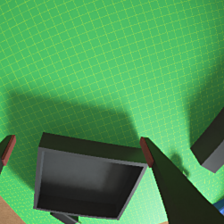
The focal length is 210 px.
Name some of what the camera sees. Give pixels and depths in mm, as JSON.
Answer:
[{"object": "charger", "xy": [67, 219], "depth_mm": 332}, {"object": "tray", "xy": [86, 177], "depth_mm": 307}]

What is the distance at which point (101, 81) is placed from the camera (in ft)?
0.804

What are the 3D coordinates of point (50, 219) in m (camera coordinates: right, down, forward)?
(-0.113, 0.212, 0.357)

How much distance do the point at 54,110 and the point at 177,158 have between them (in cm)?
20.0

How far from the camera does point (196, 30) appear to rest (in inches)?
9.02

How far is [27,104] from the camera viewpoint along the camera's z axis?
247mm

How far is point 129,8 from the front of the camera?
0.211m

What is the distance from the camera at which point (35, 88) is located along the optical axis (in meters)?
0.239

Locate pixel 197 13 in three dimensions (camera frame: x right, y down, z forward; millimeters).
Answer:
(107, -116, 219)

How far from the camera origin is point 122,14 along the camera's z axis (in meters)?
0.213

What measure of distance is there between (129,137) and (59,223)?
23.7 cm

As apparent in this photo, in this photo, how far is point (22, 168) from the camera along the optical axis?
292mm

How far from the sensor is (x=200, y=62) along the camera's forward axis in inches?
9.75
